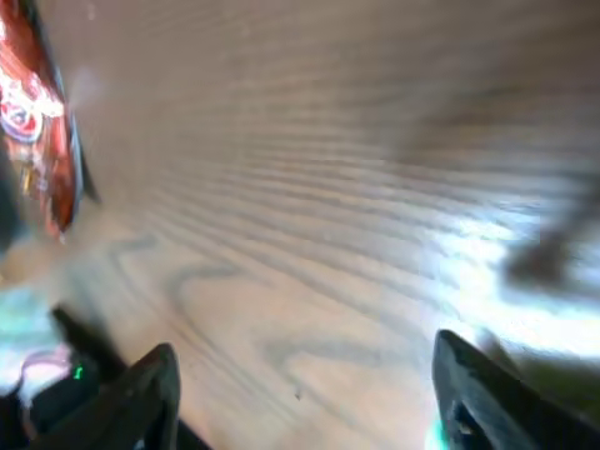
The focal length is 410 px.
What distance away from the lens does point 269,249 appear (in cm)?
16.8

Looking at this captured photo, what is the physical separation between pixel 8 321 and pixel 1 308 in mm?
37

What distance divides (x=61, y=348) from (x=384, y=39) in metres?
0.596

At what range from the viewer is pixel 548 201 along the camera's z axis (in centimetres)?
8.8

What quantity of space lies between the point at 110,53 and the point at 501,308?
20.4cm

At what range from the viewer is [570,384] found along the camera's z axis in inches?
3.95

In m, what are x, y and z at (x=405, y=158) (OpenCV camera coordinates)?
(0.028, -0.018, 0.108)

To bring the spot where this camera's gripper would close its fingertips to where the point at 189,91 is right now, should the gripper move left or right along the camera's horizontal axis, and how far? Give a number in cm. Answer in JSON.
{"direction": "left", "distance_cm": 4.4}

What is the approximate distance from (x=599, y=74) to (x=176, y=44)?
141 millimetres

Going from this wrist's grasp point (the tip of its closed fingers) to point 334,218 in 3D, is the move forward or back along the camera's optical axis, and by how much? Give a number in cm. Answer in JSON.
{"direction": "forward", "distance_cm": 4.0}

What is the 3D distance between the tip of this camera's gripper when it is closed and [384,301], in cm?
4.9

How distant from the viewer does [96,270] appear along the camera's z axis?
0.377 meters

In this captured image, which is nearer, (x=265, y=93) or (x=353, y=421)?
(x=265, y=93)

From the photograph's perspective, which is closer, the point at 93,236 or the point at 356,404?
the point at 356,404

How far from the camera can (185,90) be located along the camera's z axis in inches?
6.57

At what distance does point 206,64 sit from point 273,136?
0.131ft

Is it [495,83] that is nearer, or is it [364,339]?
[495,83]

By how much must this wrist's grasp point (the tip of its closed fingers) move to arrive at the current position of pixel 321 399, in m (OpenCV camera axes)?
(0.011, 0.045, 0.089)

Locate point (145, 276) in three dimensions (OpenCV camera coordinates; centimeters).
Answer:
(-11.1, 3.7, 29.0)

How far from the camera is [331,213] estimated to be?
13.5 cm

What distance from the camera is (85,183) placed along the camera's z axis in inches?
11.89

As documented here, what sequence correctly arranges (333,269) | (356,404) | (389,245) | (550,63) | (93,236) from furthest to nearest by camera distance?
(93,236) → (356,404) → (333,269) → (389,245) → (550,63)

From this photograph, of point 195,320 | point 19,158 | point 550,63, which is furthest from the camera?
point 19,158

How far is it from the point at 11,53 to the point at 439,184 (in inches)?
10.67

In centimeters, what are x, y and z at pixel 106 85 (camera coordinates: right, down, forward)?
(-10.4, -7.5, 21.6)

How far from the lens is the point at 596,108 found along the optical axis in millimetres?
76

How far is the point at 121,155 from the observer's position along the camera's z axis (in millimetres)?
237
